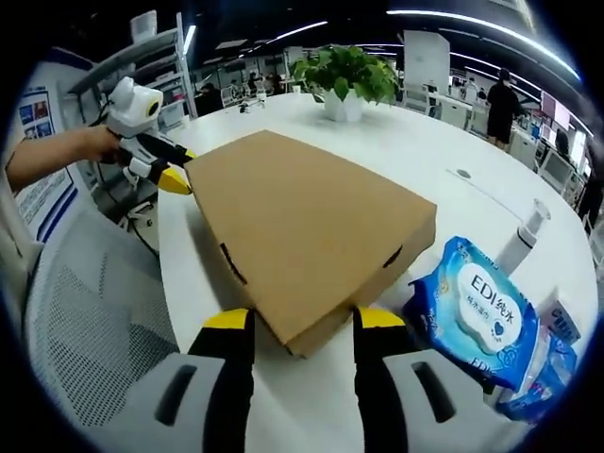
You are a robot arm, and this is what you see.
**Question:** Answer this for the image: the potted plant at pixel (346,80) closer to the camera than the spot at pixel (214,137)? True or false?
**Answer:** true

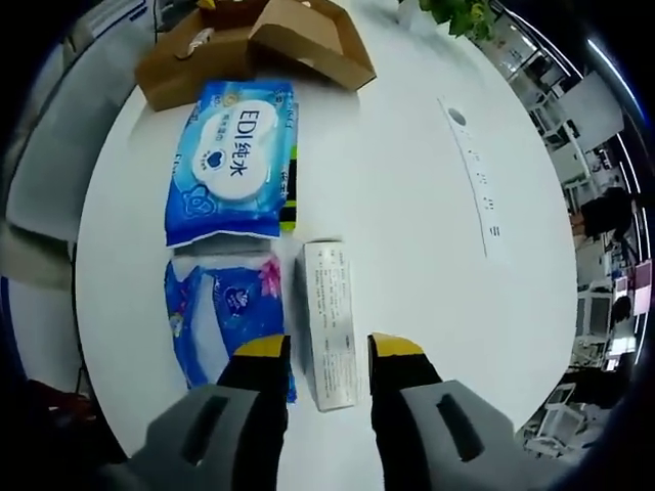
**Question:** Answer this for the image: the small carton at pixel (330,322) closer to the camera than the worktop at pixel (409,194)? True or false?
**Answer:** true

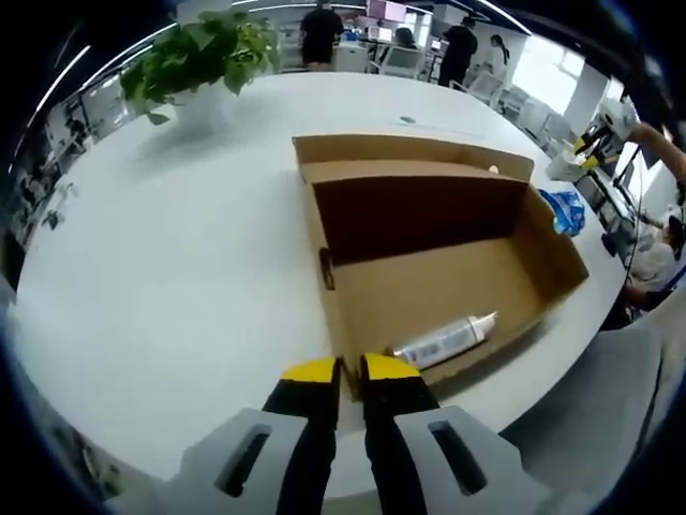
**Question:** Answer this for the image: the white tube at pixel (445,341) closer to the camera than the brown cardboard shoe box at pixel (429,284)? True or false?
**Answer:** true

